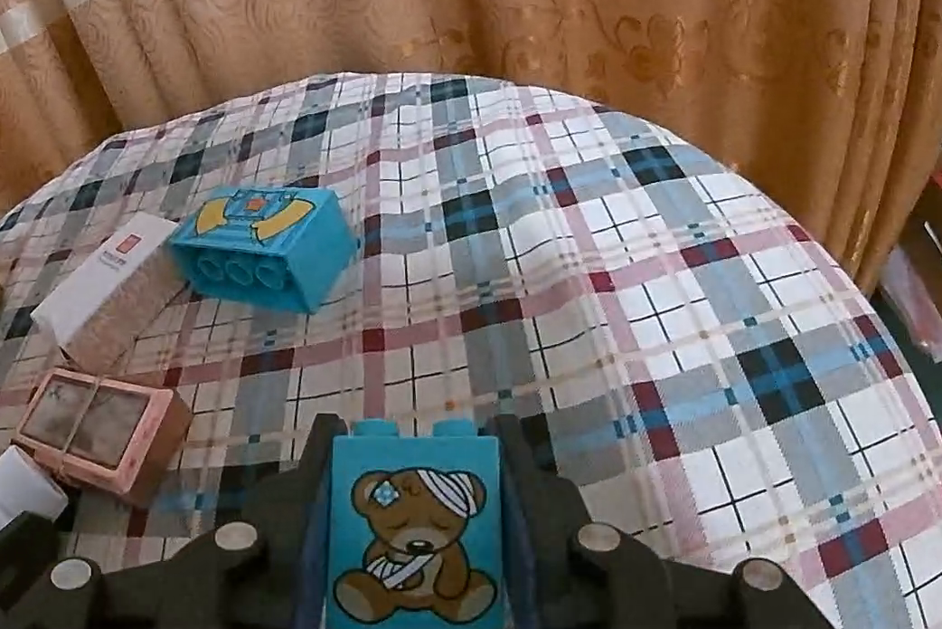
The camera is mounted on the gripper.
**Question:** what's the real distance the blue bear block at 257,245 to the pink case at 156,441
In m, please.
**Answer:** Around 0.078 meters, point to point.

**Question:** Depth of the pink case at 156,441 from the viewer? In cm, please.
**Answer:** Around 16.7 centimeters.

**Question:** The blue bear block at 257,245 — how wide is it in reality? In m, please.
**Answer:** Probably around 0.048 meters.

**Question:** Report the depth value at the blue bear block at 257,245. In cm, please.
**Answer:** Somewhere near 19.6 centimeters.

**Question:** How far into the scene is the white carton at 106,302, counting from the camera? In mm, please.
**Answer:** Maybe 208 millimeters.

